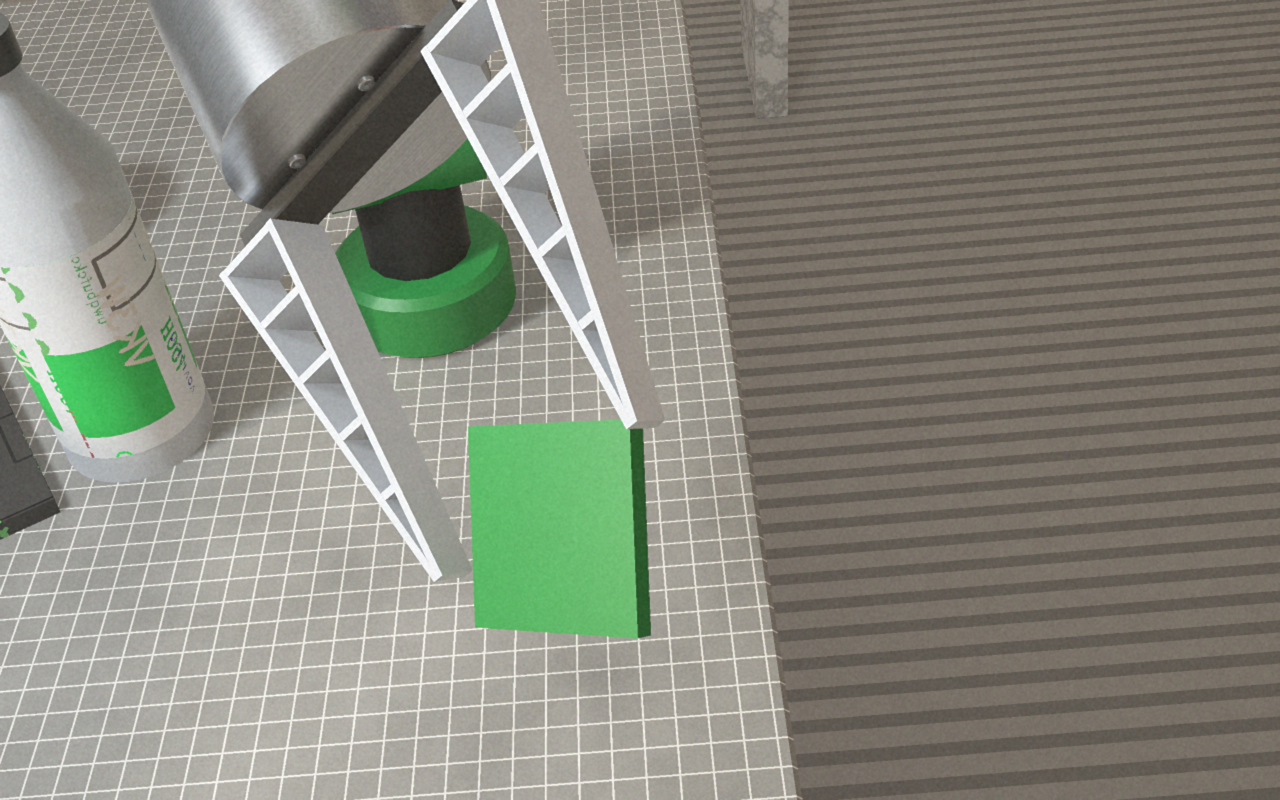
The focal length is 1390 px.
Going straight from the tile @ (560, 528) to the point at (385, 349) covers 12.1 inches.
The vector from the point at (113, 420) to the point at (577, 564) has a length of 12.0 inches.
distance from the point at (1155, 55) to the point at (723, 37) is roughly 28.6 inches
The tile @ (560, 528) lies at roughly 13.9 inches from the camera.
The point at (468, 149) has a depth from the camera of 23.0 inches.
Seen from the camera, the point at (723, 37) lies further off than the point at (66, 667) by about 75.6 inches.
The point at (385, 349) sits 25.2 inches from the camera.
